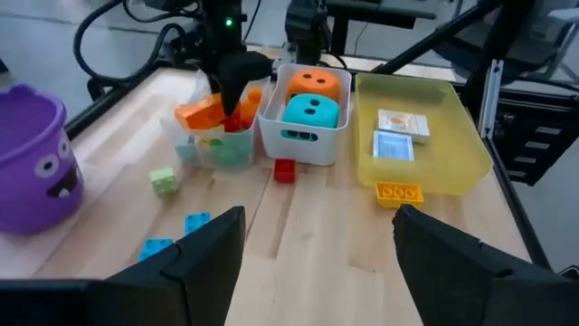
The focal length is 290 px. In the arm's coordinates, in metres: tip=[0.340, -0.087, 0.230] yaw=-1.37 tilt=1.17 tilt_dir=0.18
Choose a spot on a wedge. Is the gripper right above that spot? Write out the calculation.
Wedge: pixel (201, 112)
Spot straight below the gripper: below the picture
Offset right in the picture: about -0.137 m
Offset up in the picture: about 0.300 m
Picture right, in the arm's axes = (cos(yaw), sin(yaw)) = (cos(-1.37), sin(-1.37)) = (0.199, -0.980)
Picture up, in the arm's axes = (-sin(yaw), cos(yaw)) = (0.980, 0.199)
Move = offset right * picture right + offset up * picture up = -0.137 * (0.199, -0.980) + 0.300 * (0.980, 0.199) = (0.267, 0.194) m
New position = tip + move = (0.340, -0.087) + (0.267, 0.194) = (0.607, 0.107) m
Length of the move = sqrt(0.267^2 + 0.194^2) = 0.330 m
Lined up (within 0.02 m)? 0.330 >= 0.02, so no
